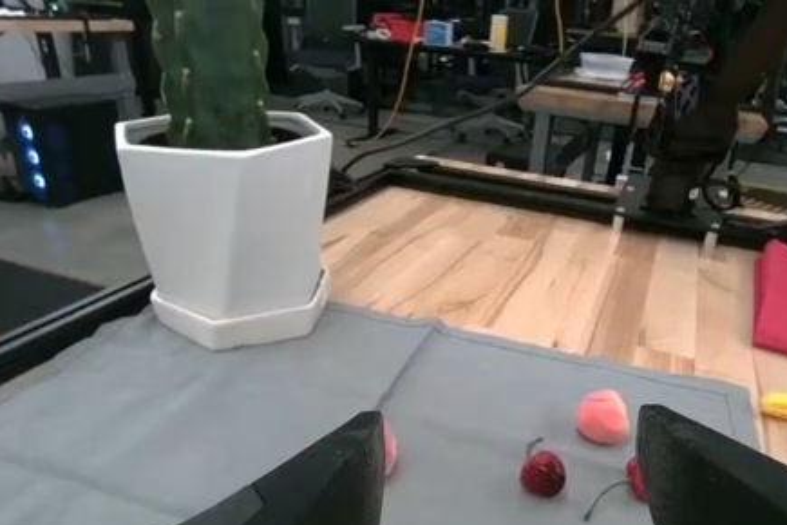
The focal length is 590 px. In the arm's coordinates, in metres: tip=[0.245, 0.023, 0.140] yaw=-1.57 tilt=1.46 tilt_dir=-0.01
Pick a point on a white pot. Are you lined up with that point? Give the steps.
White pot: at (225, 205)
Where the gripper would land if it went straight down: below the picture
Gap right in the picture: about -0.146 m
Gap up in the picture: about 0.262 m
Picture right, in the arm's axes = (cos(yaw), sin(yaw)) = (cos(-1.57), sin(-1.57)) = (0.001, -1.000)
Picture up, in the arm's axes = (-sin(yaw), cos(yaw)) = (1.000, 0.001)
Move = gap right * picture right + gap up * picture up = -0.146 * (0.001, -1.000) + 0.262 * (1.000, 0.001) = (0.262, 0.146) m
New position = tip + move = (0.245, 0.023) + (0.262, 0.146) = (0.507, 0.169) m
Distance to move = sqrt(0.262^2 + 0.146^2) = 0.300 m
Lined up (within 0.02 m)? 0.300 >= 0.02, so no
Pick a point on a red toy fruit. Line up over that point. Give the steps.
Red toy fruit: at (543, 469)
Where the gripper would land if it went straight down: below the picture
Gap right in the picture: about 0.050 m
Gap up in the picture: about 0.150 m
Picture right, in the arm's axes = (cos(yaw), sin(yaw)) = (cos(-1.57), sin(-1.57)) = (0.001, -1.000)
Picture up, in the arm's axes = (-sin(yaw), cos(yaw)) = (1.000, 0.001)
Move = gap right * picture right + gap up * picture up = 0.050 * (0.001, -1.000) + 0.150 * (1.000, 0.001) = (0.150, -0.050) m
New position = tip + move = (0.245, 0.023) + (0.150, -0.050) = (0.395, -0.027) m
Distance to move = sqrt(0.150^2 + (-0.050)^2) = 0.158 m
Already lined up (within 0.02 m)? 0.158 >= 0.02, so no
